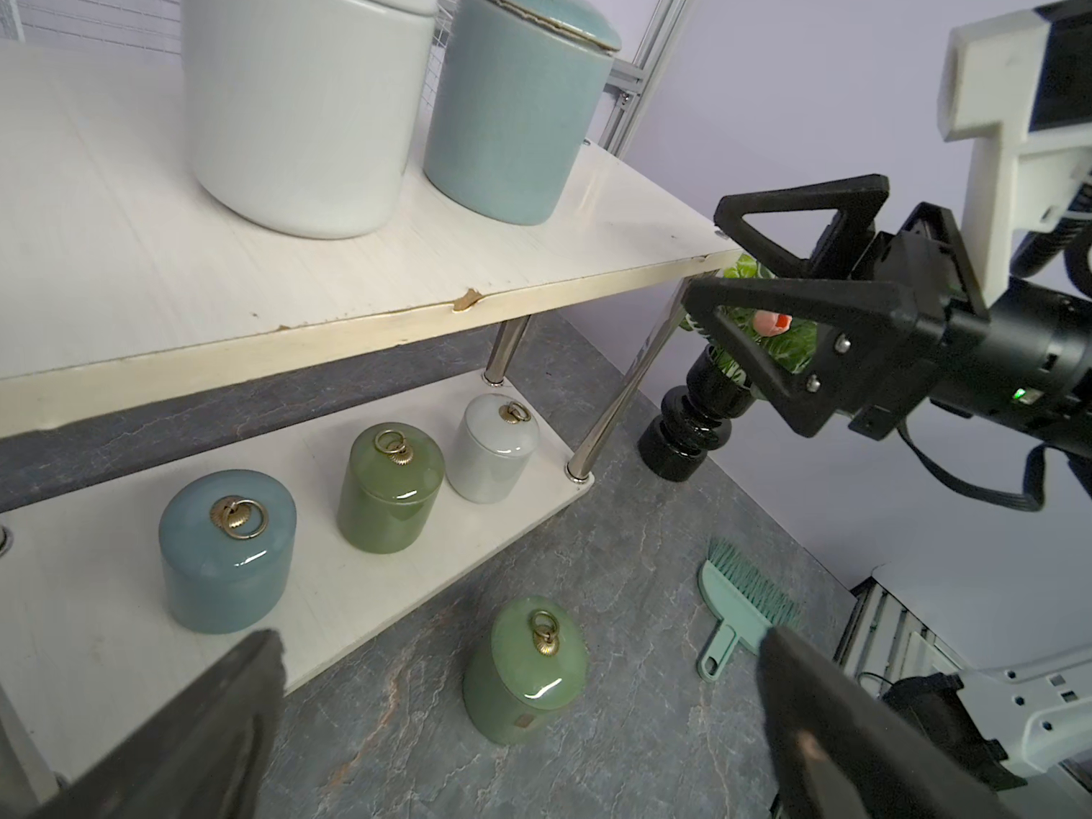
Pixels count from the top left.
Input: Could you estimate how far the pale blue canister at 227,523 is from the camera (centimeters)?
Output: Estimated at 29.1 centimeters.
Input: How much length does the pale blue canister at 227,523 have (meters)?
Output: 0.100 meters or so.
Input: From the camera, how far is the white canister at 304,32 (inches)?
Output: Around 5.2 inches.
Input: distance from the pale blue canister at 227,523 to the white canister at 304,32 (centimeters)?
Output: The distance is about 25.9 centimeters.
